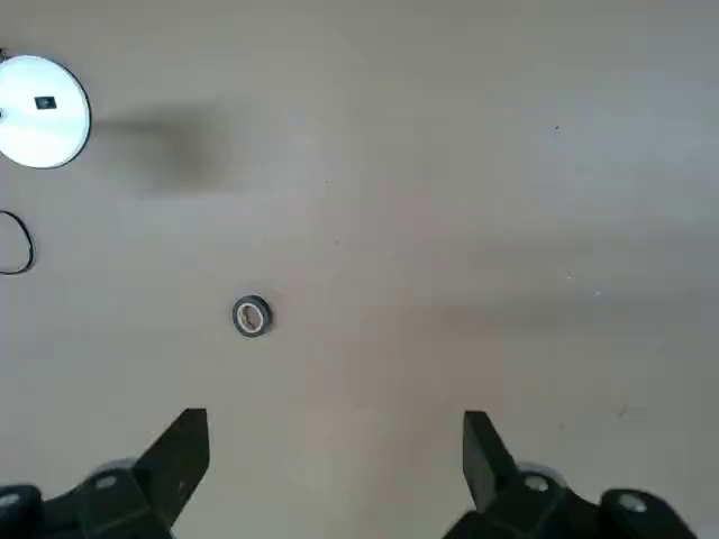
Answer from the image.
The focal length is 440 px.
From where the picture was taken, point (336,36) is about 53.9 cm away.
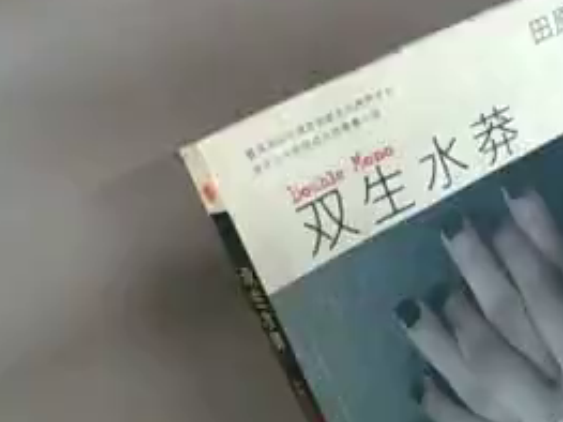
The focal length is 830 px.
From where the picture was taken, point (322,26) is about 28.4 cm away.
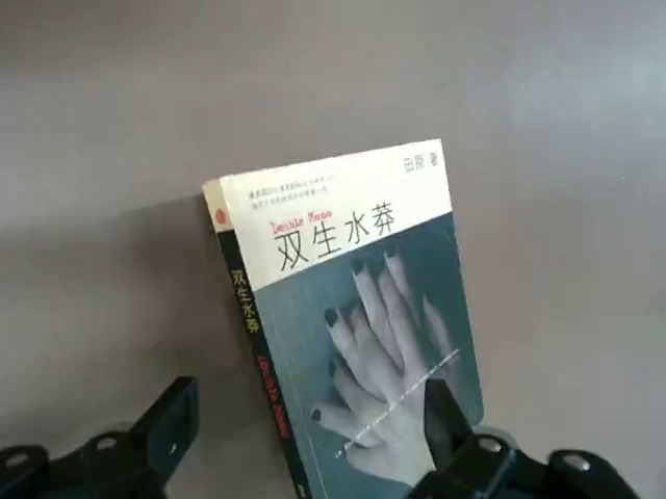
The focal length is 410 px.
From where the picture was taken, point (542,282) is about 37.3 cm away.
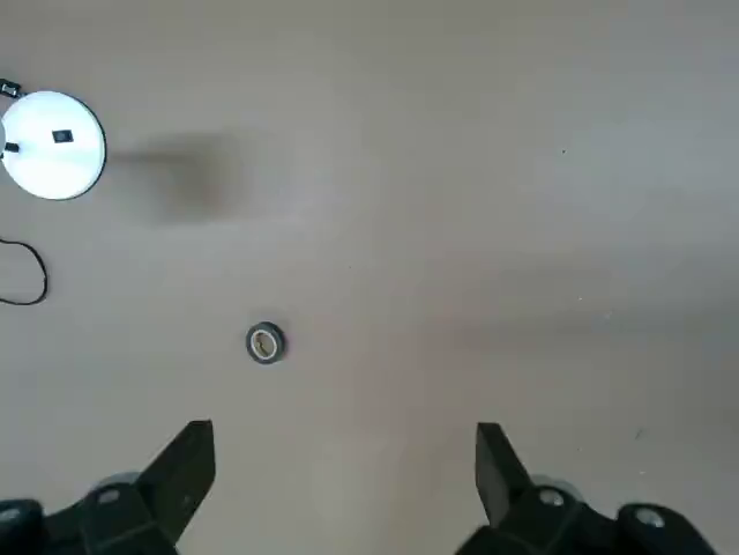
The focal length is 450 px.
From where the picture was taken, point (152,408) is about 64.0 cm away.
